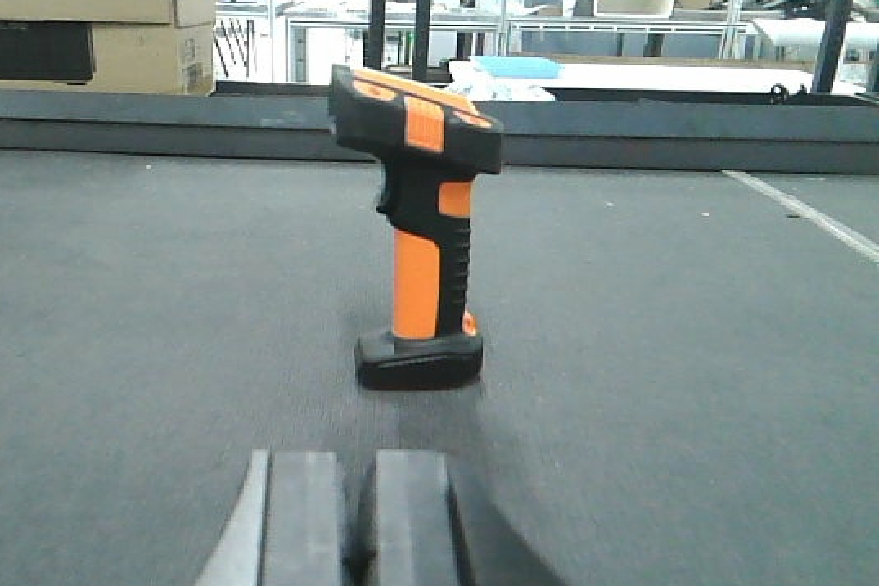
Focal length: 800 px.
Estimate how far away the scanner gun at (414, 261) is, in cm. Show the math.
Physical span ≈ 17.8 cm
Edge pixels: (414, 81), (414, 387)
Span in pixels = 387 - 81 = 306 px
Distance from the camera = focal length * physical span / span in pixels = 800 * 17.8 / 306 = 46.5 cm
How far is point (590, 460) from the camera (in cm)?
41.8
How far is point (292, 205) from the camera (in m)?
0.857
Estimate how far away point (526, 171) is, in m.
1.009
